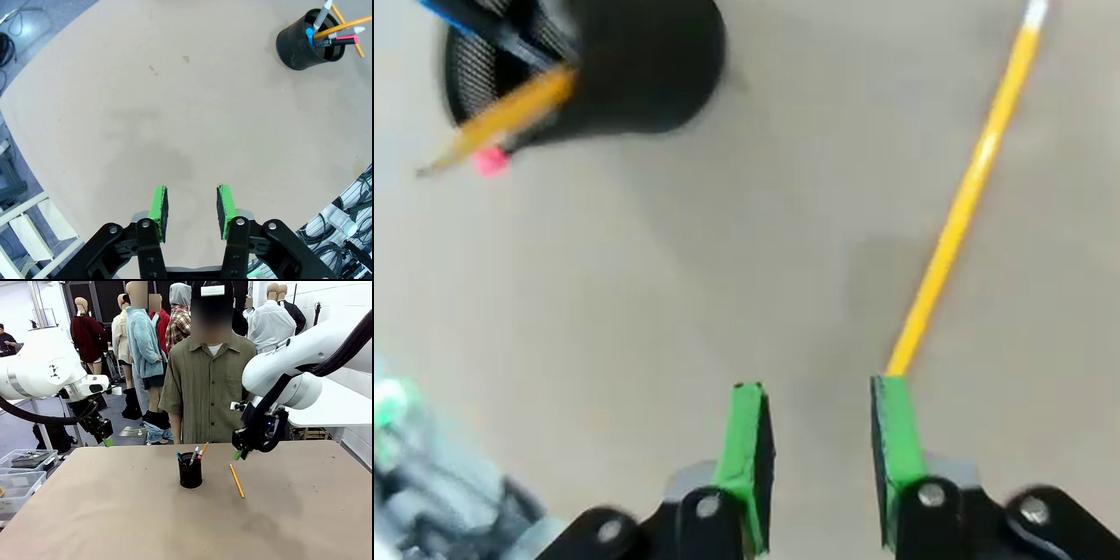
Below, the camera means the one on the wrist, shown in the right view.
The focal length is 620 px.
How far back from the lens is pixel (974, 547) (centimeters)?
around 9.3 cm
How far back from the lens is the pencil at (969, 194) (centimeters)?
around 23.0 cm
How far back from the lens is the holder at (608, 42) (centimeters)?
around 19.7 cm
